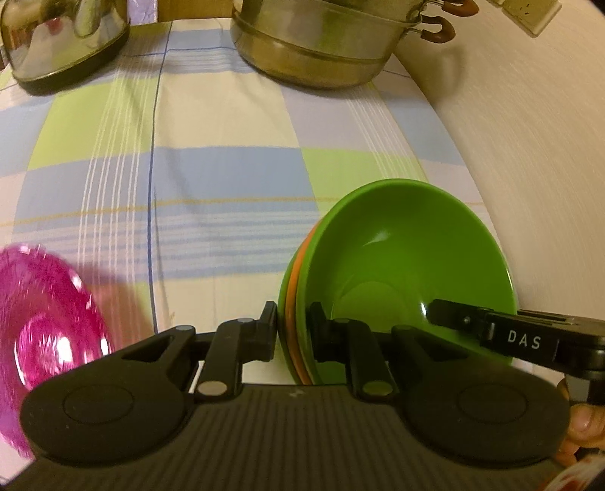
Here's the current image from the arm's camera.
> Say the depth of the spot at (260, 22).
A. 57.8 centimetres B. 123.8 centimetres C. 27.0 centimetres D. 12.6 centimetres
C. 27.0 centimetres
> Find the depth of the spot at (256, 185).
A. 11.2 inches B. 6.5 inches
A. 11.2 inches
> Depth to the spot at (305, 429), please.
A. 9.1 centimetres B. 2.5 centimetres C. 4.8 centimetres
C. 4.8 centimetres
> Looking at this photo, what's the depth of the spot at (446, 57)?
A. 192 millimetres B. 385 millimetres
B. 385 millimetres
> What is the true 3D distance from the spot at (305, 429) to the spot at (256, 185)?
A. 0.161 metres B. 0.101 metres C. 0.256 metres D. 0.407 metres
C. 0.256 metres
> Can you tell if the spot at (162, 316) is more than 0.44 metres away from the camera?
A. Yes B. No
B. No
